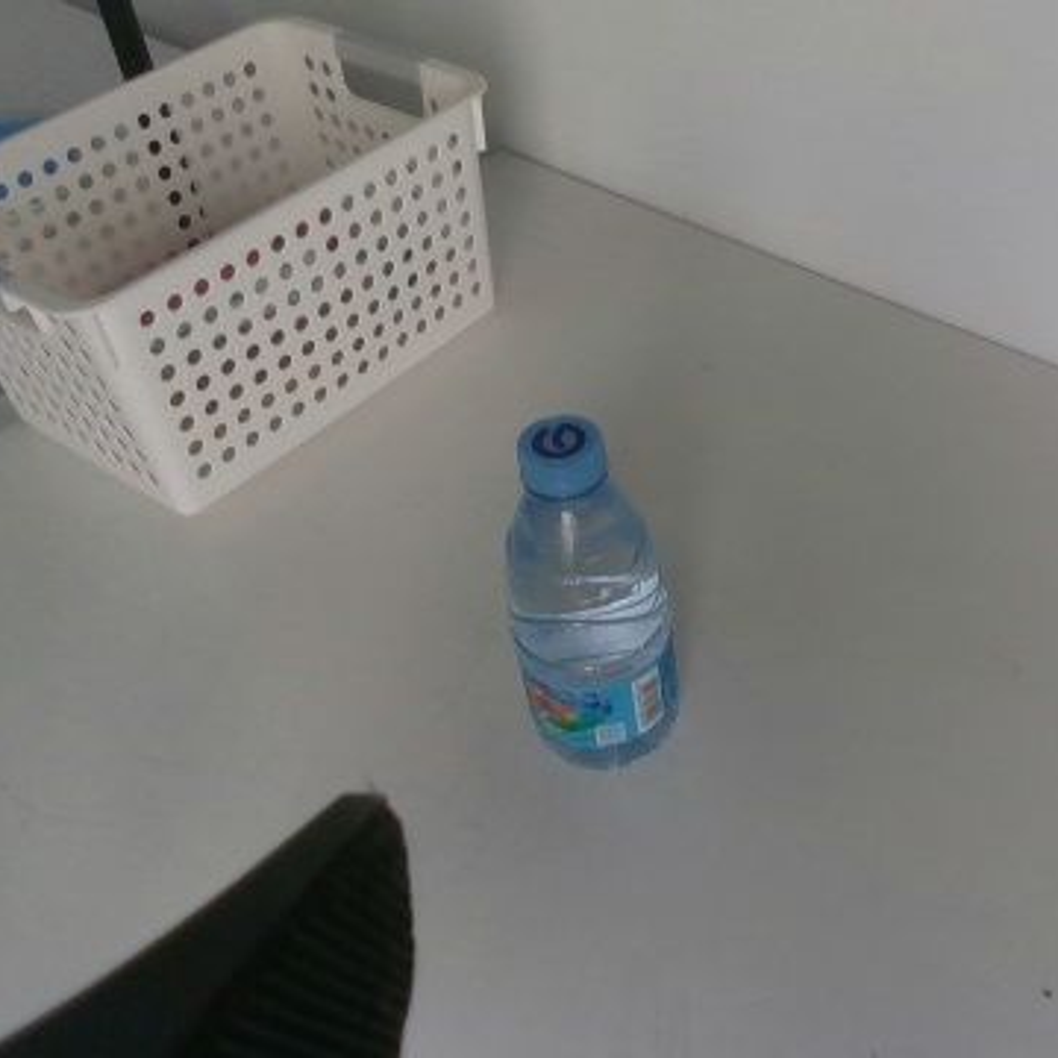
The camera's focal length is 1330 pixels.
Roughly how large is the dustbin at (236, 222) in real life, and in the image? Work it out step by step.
Actual size ≈ 29.5 cm
Opposite edges: (3, 386), (458, 68)
Size in pixels = sqrt((458 - 3)^2 + (386 - 68)^2) = 555 px
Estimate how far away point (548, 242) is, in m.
0.89
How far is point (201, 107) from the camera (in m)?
0.77
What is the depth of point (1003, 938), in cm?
51.1
